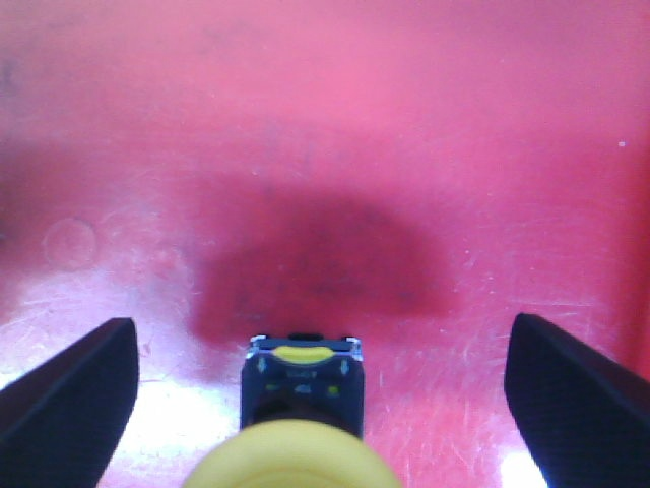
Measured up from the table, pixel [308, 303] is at 0 cm.
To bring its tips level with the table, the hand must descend 3 cm.
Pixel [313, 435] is 7 cm above the table.
